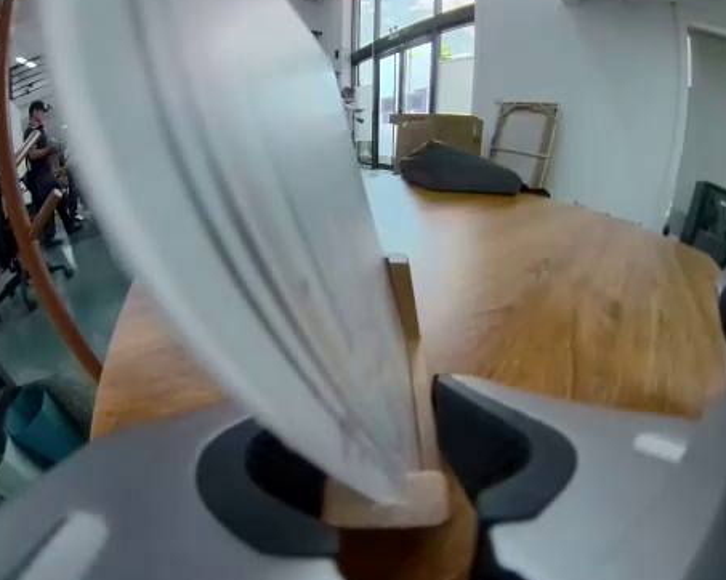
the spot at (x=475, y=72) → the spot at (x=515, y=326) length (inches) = 140.2
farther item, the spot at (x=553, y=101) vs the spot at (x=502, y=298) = spot at (x=553, y=101)
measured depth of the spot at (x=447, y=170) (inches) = 22.0
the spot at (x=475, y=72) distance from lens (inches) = 82.8
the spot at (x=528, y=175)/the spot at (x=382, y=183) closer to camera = spot at (x=382, y=183)
